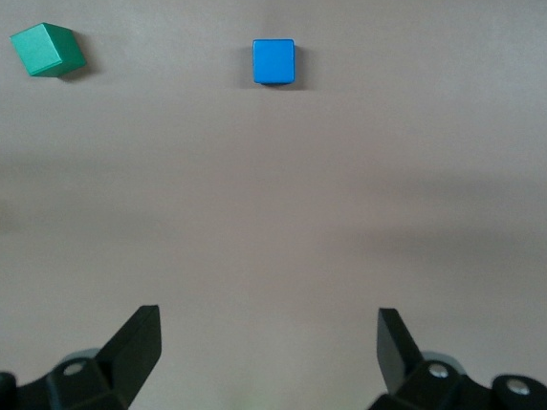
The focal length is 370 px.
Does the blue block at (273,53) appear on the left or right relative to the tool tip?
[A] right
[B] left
B
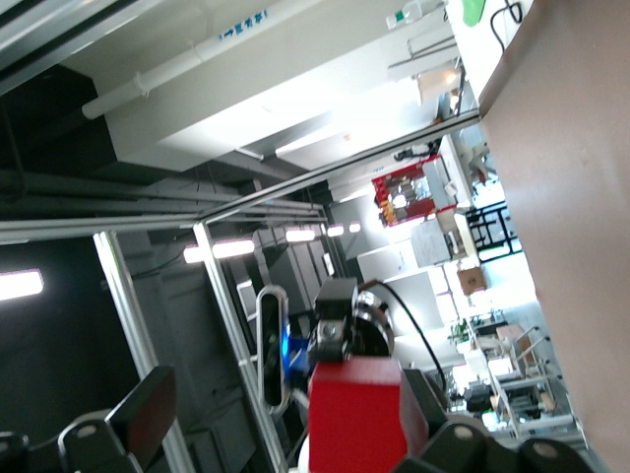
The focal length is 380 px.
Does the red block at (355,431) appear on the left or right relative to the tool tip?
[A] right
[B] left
A
